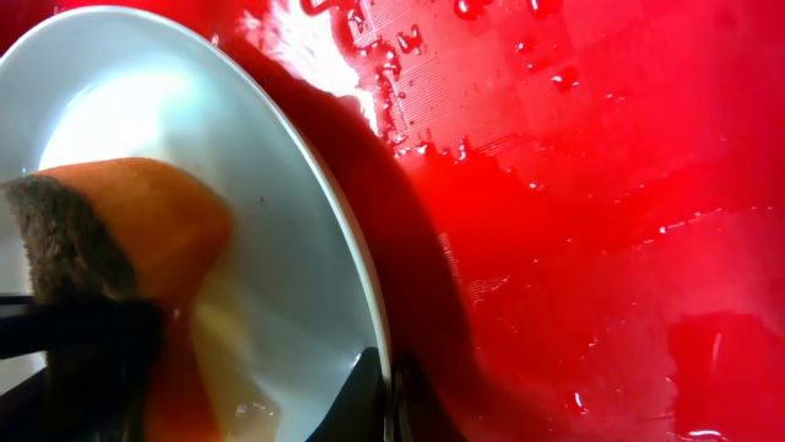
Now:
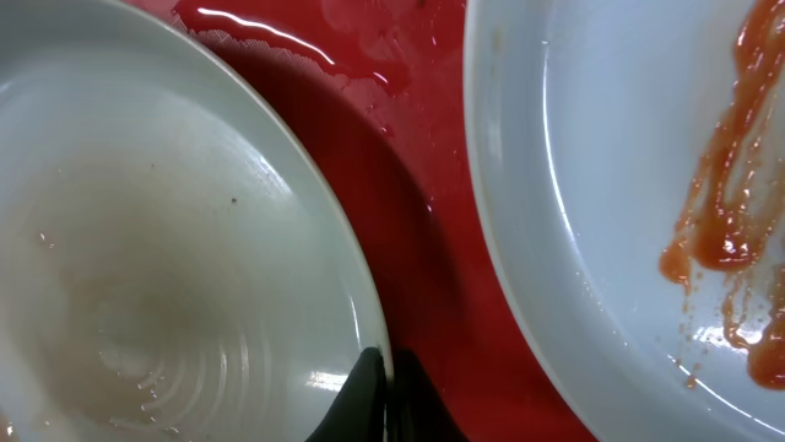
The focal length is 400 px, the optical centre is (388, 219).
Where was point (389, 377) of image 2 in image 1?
on the gripper
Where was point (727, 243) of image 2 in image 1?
out of view
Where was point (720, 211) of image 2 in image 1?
out of view
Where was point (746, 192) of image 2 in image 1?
out of view
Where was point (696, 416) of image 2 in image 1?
out of view
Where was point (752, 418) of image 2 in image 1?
out of view
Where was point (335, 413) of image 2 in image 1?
on the gripper
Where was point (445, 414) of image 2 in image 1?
on the gripper
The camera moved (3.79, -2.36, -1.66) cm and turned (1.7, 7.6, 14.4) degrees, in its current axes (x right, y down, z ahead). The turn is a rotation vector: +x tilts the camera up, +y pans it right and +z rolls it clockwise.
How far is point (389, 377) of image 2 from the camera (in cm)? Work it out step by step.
Match in image 1: it moves with the camera, so can't triangulate
Depth by eye ≈ 8.8 cm
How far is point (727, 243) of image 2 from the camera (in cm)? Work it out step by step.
Match in image 1: out of view, so can't triangulate
Depth by eye ≈ 7.3 cm
